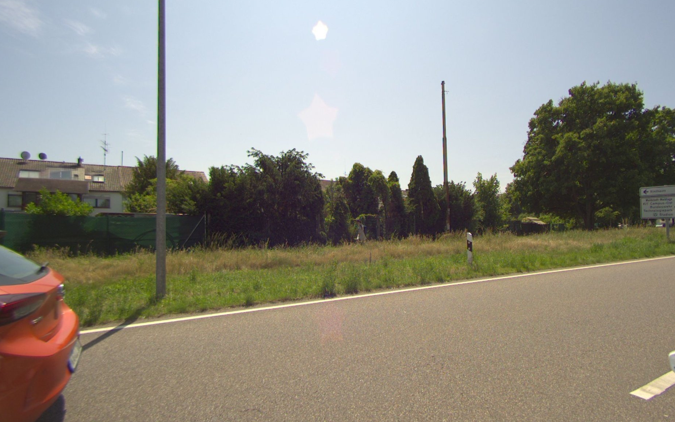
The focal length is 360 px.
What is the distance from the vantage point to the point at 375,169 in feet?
70.8

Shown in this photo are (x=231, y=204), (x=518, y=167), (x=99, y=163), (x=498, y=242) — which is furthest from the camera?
(x=99, y=163)

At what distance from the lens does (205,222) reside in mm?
16355

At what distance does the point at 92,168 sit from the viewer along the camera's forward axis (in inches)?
1825

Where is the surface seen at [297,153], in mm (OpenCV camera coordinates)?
(-1928, -2660, 17264)

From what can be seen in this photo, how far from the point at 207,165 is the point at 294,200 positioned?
440 centimetres

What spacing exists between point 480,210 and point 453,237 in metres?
12.7

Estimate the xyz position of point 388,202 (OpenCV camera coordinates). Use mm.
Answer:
(3050, -501, 21532)

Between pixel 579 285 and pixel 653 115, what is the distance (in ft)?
136

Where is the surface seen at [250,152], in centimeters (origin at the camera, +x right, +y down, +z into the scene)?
(-425, -277, 1762)

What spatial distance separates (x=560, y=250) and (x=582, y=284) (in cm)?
758

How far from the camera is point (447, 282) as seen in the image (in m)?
7.85

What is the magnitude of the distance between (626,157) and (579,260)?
110 feet

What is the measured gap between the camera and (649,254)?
43.1ft

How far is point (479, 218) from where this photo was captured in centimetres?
2919

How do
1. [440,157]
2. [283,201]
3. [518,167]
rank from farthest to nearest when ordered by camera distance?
[518,167], [440,157], [283,201]

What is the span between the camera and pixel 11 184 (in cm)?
3635

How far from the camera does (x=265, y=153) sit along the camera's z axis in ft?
61.4

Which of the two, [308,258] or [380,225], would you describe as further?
[380,225]

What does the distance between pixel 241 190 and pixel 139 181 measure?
17.1 m

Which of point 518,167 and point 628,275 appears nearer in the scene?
point 628,275

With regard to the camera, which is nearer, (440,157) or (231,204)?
(231,204)

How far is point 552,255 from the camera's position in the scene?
38.7 ft
